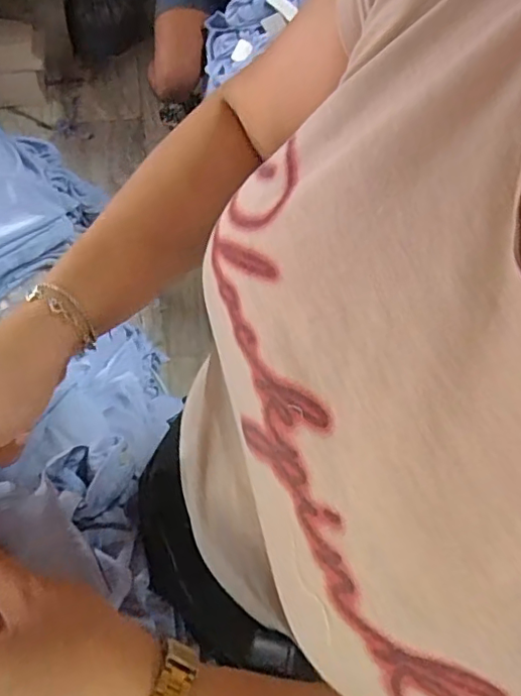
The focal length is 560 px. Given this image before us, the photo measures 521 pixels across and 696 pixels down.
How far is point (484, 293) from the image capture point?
192 millimetres

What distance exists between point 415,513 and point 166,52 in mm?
1382

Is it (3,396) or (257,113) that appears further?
(257,113)

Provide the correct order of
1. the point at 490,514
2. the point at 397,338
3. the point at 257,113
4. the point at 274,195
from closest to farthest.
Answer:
the point at 490,514 → the point at 397,338 → the point at 274,195 → the point at 257,113

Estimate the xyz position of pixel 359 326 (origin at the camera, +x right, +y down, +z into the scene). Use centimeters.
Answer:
(3.7, -1.0, 21.6)

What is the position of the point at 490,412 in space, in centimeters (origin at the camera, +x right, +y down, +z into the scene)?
(7.3, 1.9, 18.7)

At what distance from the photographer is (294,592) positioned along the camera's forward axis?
23.2 centimetres

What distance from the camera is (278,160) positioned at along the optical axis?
0.812 ft

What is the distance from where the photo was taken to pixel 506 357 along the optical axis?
0.187m

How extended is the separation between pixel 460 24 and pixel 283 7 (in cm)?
119.9

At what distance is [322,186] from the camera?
223 millimetres

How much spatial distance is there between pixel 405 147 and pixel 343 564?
0.494ft

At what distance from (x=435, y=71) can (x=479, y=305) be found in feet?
0.284

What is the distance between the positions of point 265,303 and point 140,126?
6.287ft

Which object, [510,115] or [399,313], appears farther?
[399,313]

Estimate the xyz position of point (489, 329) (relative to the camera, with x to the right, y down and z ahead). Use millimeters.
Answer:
(76, -8, 191)

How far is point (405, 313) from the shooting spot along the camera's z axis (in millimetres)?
207

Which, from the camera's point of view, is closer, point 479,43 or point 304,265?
point 479,43

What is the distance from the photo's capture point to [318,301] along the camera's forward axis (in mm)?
226

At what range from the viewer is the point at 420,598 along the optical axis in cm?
19.1

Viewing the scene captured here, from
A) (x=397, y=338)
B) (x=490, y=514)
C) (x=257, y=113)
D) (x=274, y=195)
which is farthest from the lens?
(x=257, y=113)

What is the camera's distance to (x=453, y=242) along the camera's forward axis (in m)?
0.197

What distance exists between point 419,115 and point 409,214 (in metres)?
0.036
